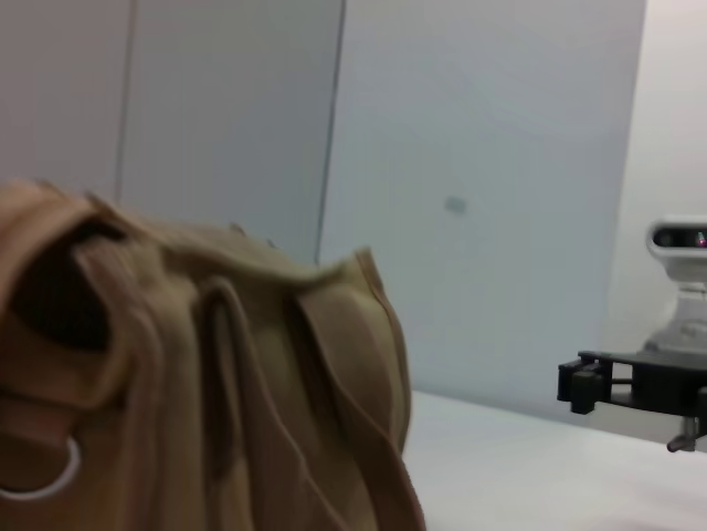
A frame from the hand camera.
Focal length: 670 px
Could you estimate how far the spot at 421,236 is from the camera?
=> About 93 cm from the camera.
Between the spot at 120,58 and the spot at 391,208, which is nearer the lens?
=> Closer: the spot at 120,58
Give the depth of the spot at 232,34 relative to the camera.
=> That's 75 cm.
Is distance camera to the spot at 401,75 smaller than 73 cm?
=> No.
